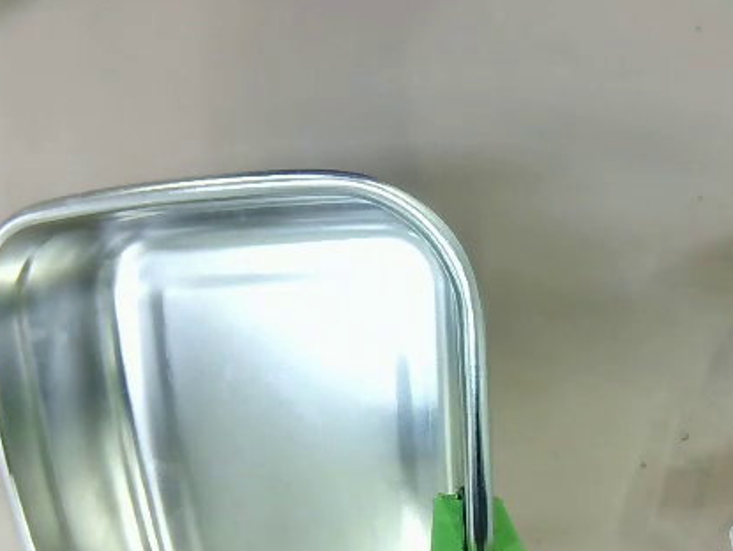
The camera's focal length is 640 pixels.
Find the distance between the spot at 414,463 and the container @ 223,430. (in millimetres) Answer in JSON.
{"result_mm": 96}
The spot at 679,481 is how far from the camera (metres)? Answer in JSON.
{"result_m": 0.295}
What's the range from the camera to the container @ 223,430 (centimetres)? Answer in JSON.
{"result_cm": 30.6}
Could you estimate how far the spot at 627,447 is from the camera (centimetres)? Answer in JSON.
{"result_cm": 30.0}
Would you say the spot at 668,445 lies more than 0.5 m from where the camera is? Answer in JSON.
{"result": false}
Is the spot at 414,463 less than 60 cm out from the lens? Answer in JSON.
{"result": true}
